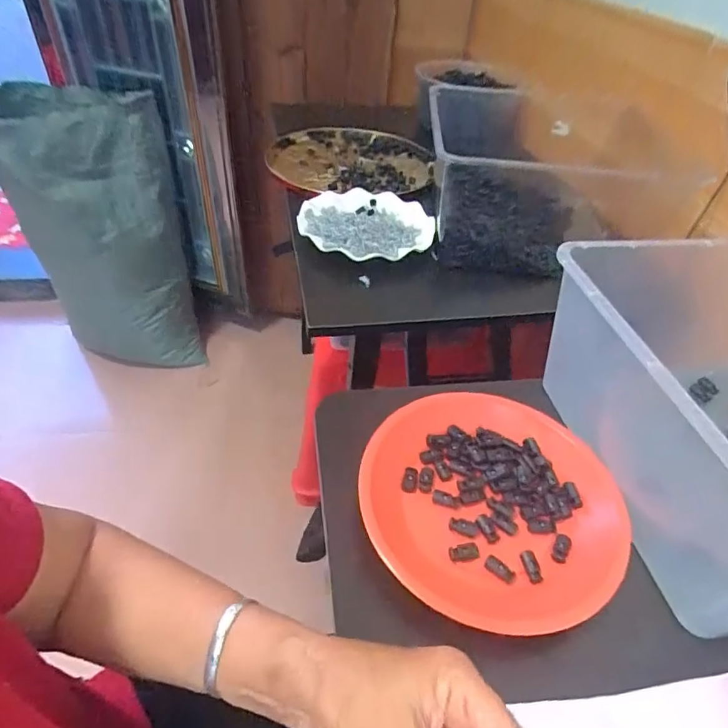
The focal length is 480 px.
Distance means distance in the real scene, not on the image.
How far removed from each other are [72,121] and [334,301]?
82.8 centimetres

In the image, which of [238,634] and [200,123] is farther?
[200,123]

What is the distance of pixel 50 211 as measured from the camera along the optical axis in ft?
3.97

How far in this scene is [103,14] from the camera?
40.88 inches

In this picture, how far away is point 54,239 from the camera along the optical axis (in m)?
1.28

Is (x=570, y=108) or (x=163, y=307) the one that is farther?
(x=163, y=307)

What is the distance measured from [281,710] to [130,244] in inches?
52.82

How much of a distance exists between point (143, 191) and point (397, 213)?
34.65 inches

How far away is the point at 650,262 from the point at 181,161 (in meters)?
1.19

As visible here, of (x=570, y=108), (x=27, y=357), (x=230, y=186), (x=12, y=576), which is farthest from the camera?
(x=27, y=357)

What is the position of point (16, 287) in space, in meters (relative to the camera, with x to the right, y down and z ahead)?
(-1.165, -0.256, 1.619)

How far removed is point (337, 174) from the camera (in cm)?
82.6

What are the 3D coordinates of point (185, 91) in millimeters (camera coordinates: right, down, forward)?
(-418, -640, 1133)

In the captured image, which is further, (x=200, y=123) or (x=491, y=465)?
(x=200, y=123)

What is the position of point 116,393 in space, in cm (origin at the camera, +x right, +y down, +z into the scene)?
(-81.6, 9.8, 159.1)

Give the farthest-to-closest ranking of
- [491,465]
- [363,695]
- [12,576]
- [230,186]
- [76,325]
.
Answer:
[76,325], [230,186], [491,465], [12,576], [363,695]

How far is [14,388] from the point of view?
5.303ft

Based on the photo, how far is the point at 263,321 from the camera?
5.596 feet

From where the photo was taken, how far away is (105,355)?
1506 mm

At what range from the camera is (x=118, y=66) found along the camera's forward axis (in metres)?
1.13

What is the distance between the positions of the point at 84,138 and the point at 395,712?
4.168 ft

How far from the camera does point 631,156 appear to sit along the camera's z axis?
2.446 feet

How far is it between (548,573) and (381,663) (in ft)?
0.51
